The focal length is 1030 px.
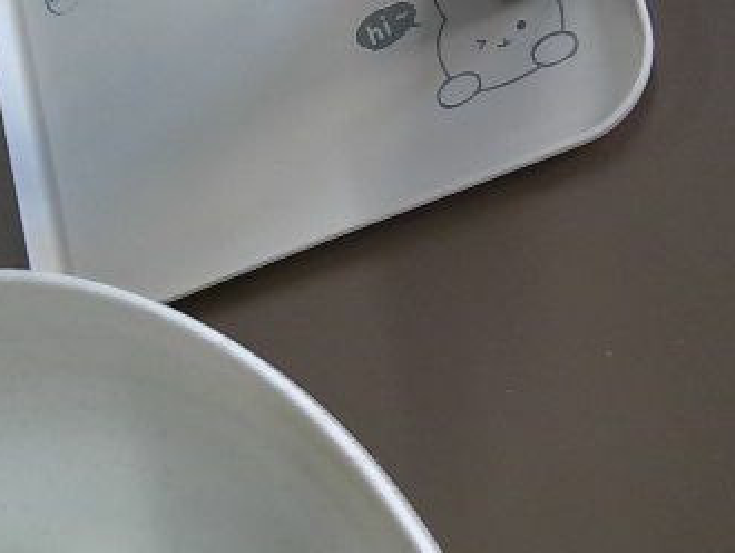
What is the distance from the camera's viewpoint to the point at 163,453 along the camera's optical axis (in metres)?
0.192

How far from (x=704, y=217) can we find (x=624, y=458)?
0.089 meters

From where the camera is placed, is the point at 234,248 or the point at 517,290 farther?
the point at 234,248

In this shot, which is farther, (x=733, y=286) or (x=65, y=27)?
(x=65, y=27)

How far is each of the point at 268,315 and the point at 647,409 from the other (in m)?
0.168

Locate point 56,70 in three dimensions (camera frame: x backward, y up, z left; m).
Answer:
(-0.518, 0.098, 0.148)

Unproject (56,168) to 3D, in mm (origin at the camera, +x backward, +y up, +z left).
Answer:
(-512, 51, 147)

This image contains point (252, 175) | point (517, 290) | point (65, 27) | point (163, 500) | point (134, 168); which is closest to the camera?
point (163, 500)

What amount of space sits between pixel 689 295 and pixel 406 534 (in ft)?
0.722

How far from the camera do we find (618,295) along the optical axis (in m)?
0.366

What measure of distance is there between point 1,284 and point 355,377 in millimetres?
239

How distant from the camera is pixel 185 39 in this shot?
0.478 metres

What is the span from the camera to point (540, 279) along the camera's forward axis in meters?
0.381

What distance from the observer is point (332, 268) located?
429 millimetres

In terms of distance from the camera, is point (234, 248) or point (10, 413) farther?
point (234, 248)

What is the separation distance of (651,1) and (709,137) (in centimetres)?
5.5

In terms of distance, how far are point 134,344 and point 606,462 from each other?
0.223m

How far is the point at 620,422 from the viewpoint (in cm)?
36.0

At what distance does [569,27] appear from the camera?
38.3 centimetres

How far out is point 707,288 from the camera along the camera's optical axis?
34.9 cm

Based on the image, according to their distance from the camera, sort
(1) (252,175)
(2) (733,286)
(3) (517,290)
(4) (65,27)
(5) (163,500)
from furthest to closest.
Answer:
(4) (65,27), (1) (252,175), (3) (517,290), (2) (733,286), (5) (163,500)

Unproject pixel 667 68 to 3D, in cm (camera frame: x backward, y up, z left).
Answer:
(-36.5, 7.4, -10.6)

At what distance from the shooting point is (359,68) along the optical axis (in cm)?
42.9
